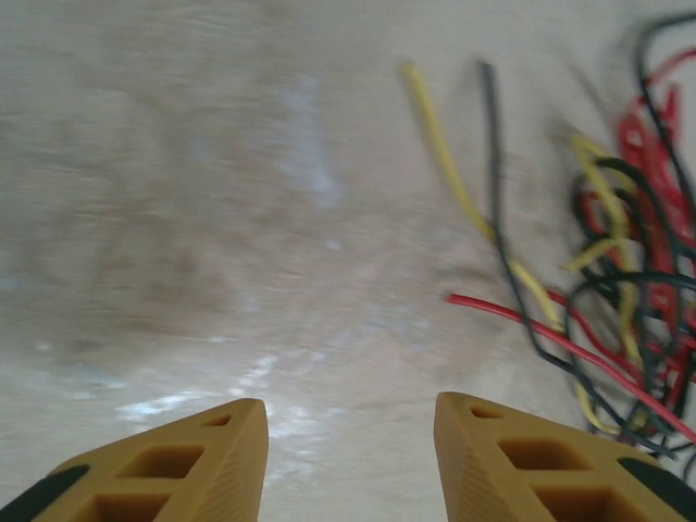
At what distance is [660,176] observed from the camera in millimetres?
167

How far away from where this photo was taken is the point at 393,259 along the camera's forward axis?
0.443 ft

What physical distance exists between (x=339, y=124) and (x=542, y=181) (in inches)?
3.30

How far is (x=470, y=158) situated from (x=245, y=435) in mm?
107

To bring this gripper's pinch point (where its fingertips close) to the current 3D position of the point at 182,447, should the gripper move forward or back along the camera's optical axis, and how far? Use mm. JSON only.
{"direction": "back", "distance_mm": 22}

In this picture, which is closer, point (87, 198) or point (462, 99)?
point (87, 198)

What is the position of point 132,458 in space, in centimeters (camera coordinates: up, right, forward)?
(-3.2, -3.4, 6.7)

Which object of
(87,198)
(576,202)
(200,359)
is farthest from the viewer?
(576,202)

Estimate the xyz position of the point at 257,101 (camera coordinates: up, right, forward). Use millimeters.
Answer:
(39, -21, 105)

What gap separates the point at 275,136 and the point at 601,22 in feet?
0.413

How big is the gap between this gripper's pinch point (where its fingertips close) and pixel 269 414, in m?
0.046

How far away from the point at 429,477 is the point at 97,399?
0.128 m

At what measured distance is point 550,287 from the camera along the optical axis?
0.173 m

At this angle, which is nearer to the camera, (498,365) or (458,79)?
(458,79)

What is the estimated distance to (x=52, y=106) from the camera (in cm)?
8.7

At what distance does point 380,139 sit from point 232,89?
1.69 inches

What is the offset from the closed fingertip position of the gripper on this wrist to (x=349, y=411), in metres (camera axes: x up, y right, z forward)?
(-0.018, 0.001, 0.050)

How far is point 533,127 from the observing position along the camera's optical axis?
0.146 m

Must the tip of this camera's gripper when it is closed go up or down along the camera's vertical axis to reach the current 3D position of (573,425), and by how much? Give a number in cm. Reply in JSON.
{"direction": "down", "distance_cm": 4.9}

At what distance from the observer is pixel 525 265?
0.533 ft

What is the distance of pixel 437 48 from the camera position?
12.2 centimetres

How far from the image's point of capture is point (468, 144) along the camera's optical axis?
0.446ft

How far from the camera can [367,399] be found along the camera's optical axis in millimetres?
146

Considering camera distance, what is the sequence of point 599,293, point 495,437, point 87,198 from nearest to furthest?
1. point 495,437
2. point 87,198
3. point 599,293

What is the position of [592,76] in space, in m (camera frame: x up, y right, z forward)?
(0.066, 0.090, 0.152)

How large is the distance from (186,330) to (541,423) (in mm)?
86

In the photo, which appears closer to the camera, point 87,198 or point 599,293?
point 87,198
